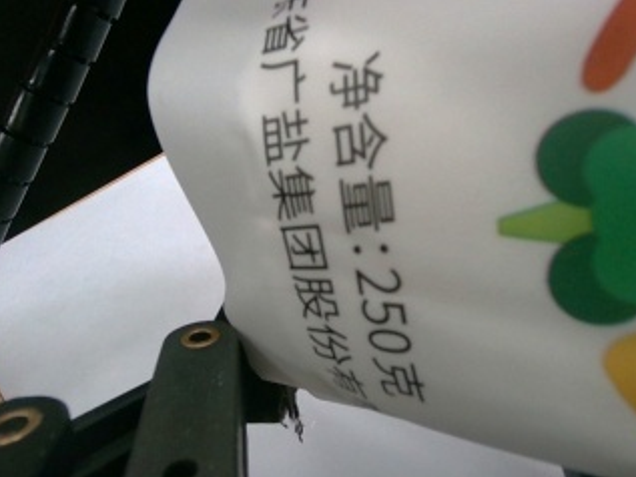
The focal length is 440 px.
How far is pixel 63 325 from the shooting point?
25.9 cm

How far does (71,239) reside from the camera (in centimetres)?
33.2

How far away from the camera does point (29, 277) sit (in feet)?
1.00

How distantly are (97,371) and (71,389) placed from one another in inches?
0.53

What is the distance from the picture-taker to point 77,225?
348mm

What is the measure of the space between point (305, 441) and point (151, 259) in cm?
17.0

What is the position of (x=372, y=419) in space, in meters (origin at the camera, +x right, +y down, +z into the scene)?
(0.022, 0.072, 0.171)

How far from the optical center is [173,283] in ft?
0.86

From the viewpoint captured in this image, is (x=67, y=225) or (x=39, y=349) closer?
(x=39, y=349)

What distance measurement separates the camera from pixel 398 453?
0.520ft

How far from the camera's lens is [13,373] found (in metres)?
0.24

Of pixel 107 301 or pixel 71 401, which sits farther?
pixel 107 301

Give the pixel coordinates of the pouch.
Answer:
(480, 199)

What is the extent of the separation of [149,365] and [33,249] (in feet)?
0.59

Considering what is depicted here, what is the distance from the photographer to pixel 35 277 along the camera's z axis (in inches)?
11.94

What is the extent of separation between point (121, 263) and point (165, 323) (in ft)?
0.26

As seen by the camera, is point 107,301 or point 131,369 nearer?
point 131,369

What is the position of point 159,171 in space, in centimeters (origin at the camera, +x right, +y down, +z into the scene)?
(-13.8, -5.9, 38.9)
